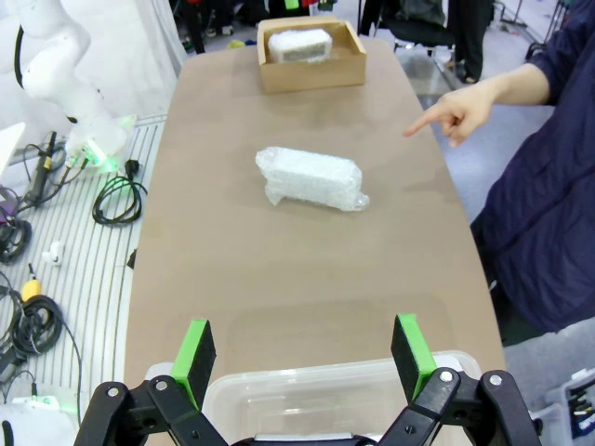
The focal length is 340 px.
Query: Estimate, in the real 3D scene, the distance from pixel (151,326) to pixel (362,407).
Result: Approximately 0.35 m.
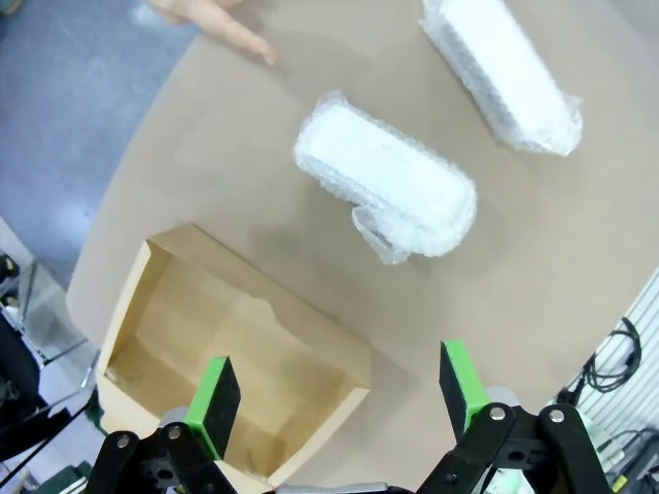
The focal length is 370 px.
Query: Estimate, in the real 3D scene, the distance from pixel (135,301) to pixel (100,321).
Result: Approximately 0.16 m.
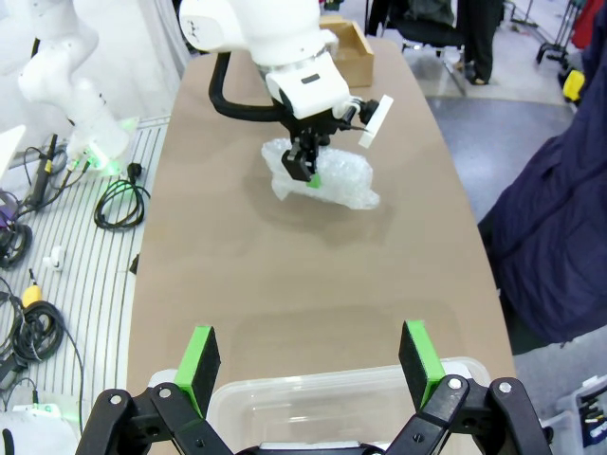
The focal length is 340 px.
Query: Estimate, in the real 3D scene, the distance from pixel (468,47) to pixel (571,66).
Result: Approximately 1.27 m.
